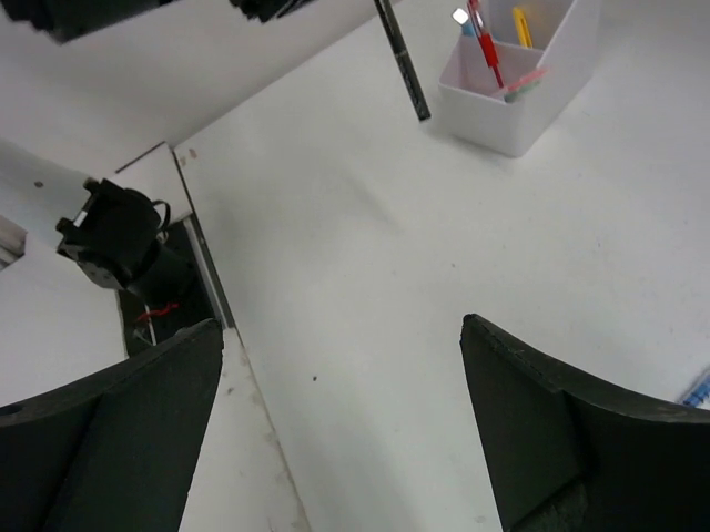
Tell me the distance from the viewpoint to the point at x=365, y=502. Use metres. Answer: About 0.328m
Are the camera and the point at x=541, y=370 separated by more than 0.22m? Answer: No
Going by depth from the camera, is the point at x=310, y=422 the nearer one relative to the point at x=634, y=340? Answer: No
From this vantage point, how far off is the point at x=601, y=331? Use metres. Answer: About 0.332m
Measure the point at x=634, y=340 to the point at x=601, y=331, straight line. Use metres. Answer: About 0.022m
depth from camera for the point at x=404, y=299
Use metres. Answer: About 0.407m
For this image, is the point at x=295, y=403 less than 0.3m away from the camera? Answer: No
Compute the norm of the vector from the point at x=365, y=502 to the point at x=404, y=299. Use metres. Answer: About 0.172m
